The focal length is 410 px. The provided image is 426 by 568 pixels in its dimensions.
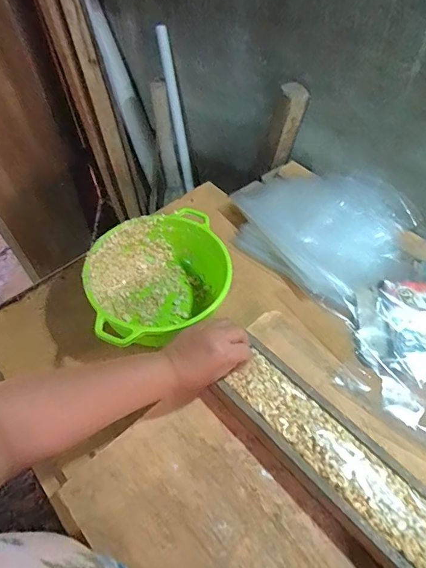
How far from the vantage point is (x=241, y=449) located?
0.53 metres

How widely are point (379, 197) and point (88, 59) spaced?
3.176 ft

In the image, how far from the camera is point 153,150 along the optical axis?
1.35m

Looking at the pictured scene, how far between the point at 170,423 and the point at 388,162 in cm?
58.3

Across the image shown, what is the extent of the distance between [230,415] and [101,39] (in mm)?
1130

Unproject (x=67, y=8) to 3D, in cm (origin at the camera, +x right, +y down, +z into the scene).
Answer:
(-40.0, -75.6, 107.8)

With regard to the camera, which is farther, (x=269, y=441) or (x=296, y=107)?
(x=296, y=107)

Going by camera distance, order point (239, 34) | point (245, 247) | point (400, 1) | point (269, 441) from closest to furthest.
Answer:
point (269, 441), point (400, 1), point (245, 247), point (239, 34)

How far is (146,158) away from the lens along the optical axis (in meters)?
1.38

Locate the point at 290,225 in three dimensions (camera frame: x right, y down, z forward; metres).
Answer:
(0.140, -0.108, 0.757)

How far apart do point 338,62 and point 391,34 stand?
104 mm

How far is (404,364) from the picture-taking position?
0.59 metres

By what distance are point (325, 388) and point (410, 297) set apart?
0.663 feet

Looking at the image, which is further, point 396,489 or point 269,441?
point 269,441

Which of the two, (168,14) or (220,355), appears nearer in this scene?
(220,355)

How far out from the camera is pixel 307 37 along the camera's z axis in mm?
723

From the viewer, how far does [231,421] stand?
545 millimetres

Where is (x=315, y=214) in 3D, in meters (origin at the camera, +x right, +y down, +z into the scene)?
(0.189, -0.129, 0.766)

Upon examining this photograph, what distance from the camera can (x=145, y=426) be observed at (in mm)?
541

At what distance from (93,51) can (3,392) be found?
45.46 inches

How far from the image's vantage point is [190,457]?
52.4cm

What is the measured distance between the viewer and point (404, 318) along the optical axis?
0.63 m

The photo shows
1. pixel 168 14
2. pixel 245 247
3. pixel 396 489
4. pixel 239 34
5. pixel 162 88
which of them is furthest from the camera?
pixel 162 88
